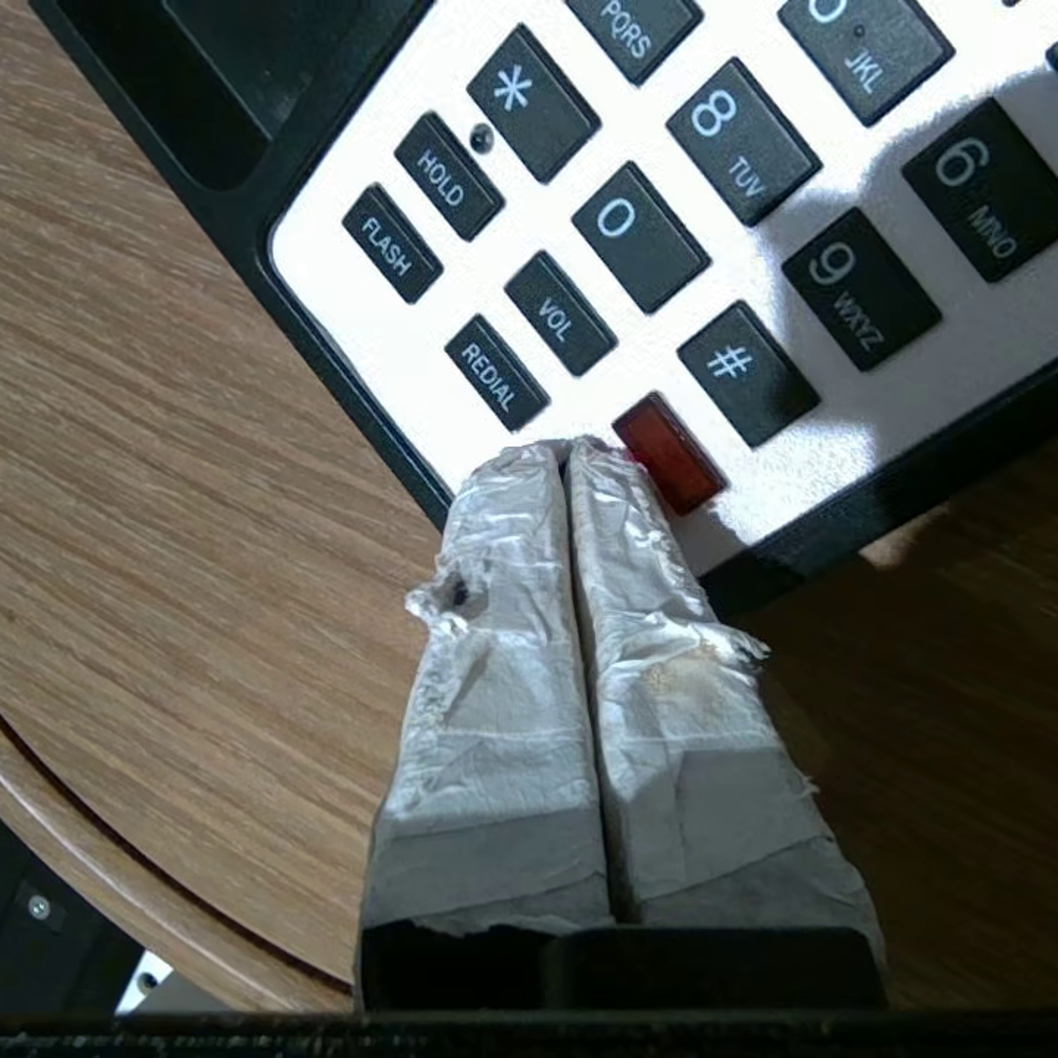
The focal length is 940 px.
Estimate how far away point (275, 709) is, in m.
0.20
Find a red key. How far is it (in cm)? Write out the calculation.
Location: (667, 453)
Opposite edges: (633, 407), (703, 503)
Span in pixels = √((703 − 633)² + (503 − 407)²) = 119 px
Actual span ≈ 1.6 cm
Depth = focal length × actual span / span in pixels = 940 × 1.6 / 119 = 12.6 cm
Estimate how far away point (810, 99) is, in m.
0.10
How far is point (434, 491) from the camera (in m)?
0.14
